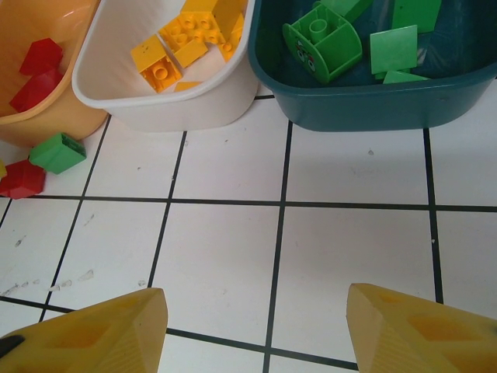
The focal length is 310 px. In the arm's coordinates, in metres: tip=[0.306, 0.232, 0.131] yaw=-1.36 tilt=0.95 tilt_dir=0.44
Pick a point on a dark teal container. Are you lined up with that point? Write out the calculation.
Dark teal container: at (458, 54)
Spot straight below the gripper: (312, 321)
Offset right in the picture ≈ 0.130 m
Offset up in the picture ≈ 0.181 m
Picture right, in the arm's axes = (cos(yaw), sin(yaw)) = (cos(-1.36), sin(-1.36)) = (0.209, -0.978)
Picture up, in the arm's axes = (-sin(yaw), cos(yaw)) = (0.978, 0.209)
Move = offset right × picture right + offset up × picture up = 0.130 × (0.209, -0.978) + 0.181 × (0.978, 0.209) = (0.204, -0.089) m
Goal = tip + move = (0.306, 0.232) + (0.204, -0.089) = (0.510, 0.143) m
Length of the move = √(0.204² + (-0.089)²) = 0.223 m
Lined up (within 0.02 m)? 0.223 ≥ 0.02, so no
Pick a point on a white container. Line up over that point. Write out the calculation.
White container: at (107, 81)
Spot straight below the gripper: (312, 321)
Offset right in the picture ≈ -0.166 m
Offset up in the picture ≈ 0.213 m
Picture right, in the arm's axes = (cos(yaw), sin(yaw)) = (cos(-1.36), sin(-1.36)) = (0.209, -0.978)
Picture up, in the arm's axes = (-sin(yaw), cos(yaw)) = (0.978, 0.209)
Move = offset right × picture right + offset up × picture up = -0.166 × (0.209, -0.978) + 0.213 × (0.978, 0.209) = (0.174, 0.207) m
Goal = tip + move = (0.306, 0.232) + (0.174, 0.207) = (0.480, 0.439) m
Length of the move = √(0.174² + 0.207²) = 0.270 m
Lined up before the move (within 0.02 m)? 0.270 ≥ 0.02, so no
